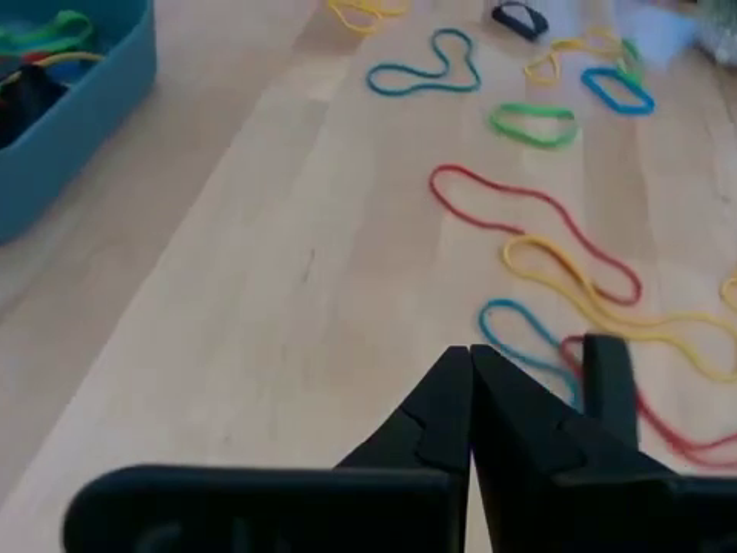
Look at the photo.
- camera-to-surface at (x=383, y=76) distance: 0.388 m
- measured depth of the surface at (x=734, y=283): 0.307 m
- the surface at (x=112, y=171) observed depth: 0.296 m
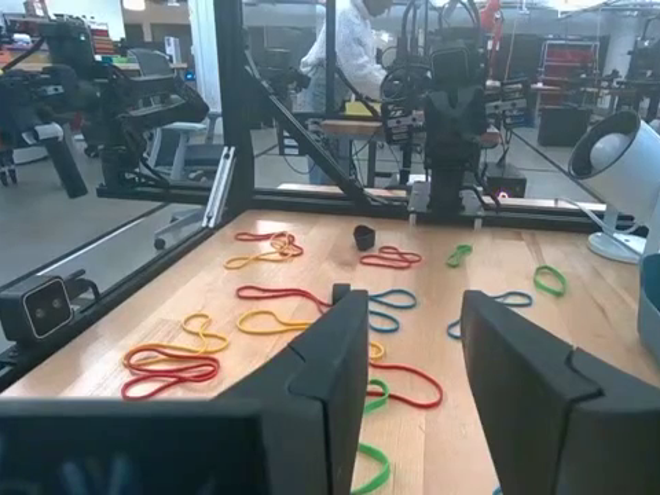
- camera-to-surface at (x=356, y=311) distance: 0.092 m
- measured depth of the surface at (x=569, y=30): 3.379 m
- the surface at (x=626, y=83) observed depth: 3.280 m
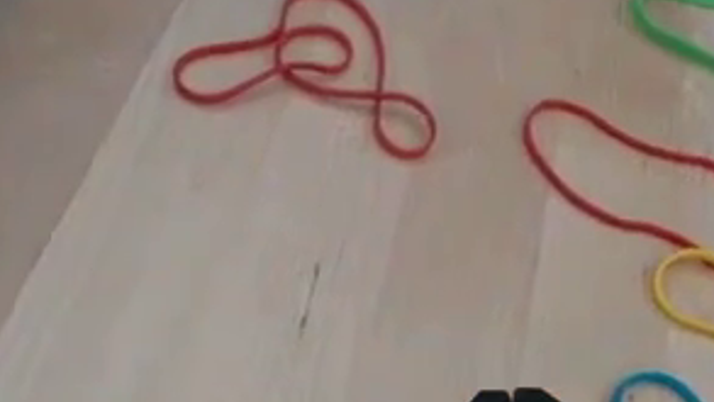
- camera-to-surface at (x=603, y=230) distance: 0.267 m
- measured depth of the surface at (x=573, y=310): 0.247 m
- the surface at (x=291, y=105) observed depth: 0.272 m
